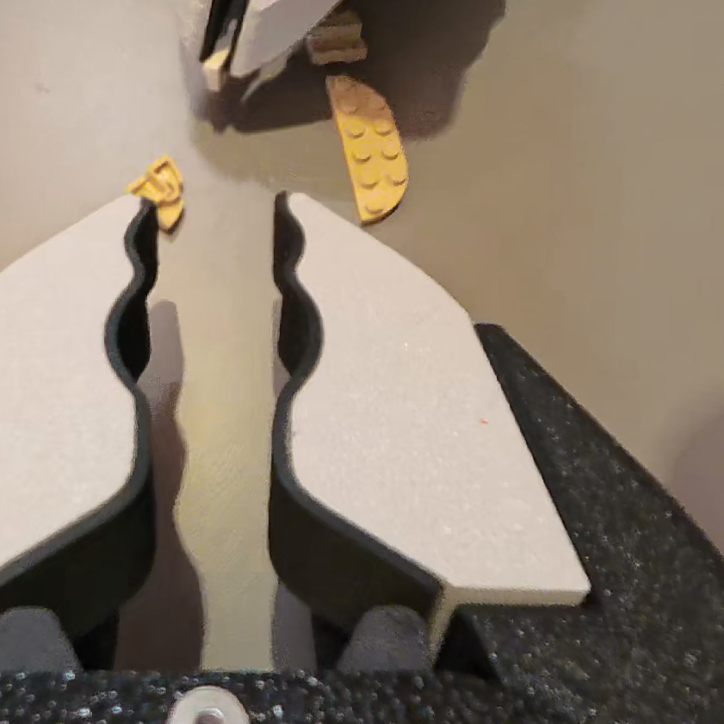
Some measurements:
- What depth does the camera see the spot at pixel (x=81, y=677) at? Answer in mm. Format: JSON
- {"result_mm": 53}
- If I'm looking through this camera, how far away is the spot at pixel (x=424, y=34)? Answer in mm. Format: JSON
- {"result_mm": 208}
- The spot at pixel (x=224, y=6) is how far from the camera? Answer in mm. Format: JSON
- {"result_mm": 159}
